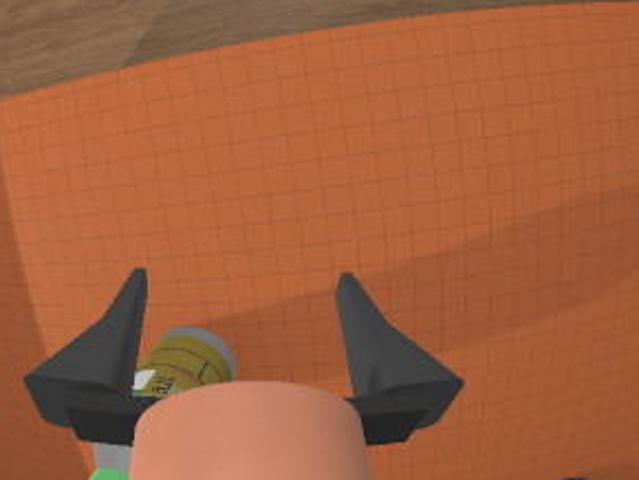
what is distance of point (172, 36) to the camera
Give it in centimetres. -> 100.4 centimetres, roughly.
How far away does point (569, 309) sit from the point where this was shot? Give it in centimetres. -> Point (569, 309) sits about 31.3 centimetres away.
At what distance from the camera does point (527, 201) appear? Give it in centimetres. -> Looks like 29.3 centimetres.
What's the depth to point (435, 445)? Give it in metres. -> Maybe 0.348 metres.
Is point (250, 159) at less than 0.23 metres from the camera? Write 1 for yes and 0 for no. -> 0
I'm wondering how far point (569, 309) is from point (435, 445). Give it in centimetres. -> 14.6 centimetres
